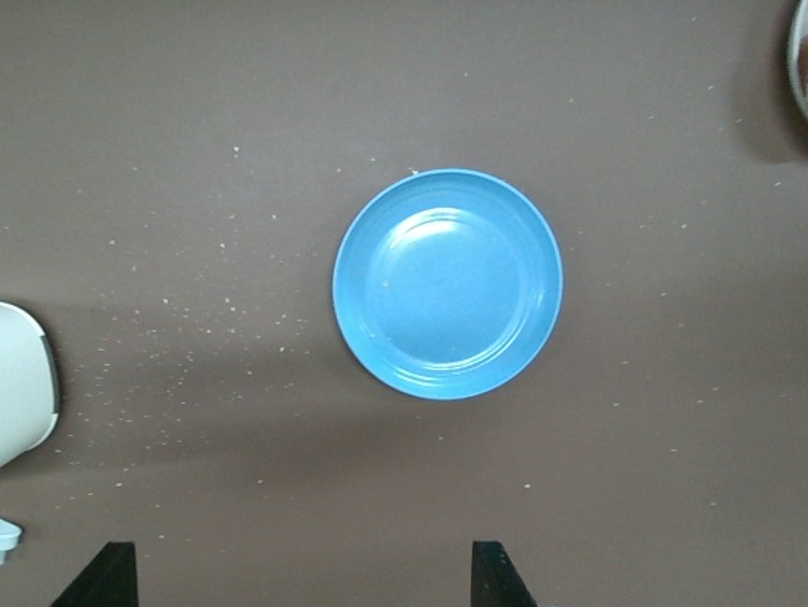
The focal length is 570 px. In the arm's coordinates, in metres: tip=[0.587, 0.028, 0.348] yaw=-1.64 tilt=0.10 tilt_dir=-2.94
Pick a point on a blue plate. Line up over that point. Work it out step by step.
Blue plate: pixel (449, 267)
Spot straight below the gripper: (320, 335)
Offset right in the image ≈ 0.116 m
Offset up in the image ≈ 0.058 m
Image right, in the arm's axes = (cos(yaw), sin(yaw)) = (cos(-1.64), sin(-1.64)) = (-0.069, -0.998)
Image up, in the arm's axes = (-sin(yaw), cos(yaw)) = (0.998, -0.069)
Move = offset right × image right + offset up × image up = 0.116 × (-0.069, -0.998) + 0.058 × (0.998, -0.069) = (0.050, -0.120) m
Target = tip + move = (0.587, 0.028) + (0.050, -0.120) = (0.637, -0.092) m
Distance to move = √(0.050² + (-0.120)²) = 0.130 m
Already lined up (within 0.02 m)? 0.130 ≥ 0.02, so no
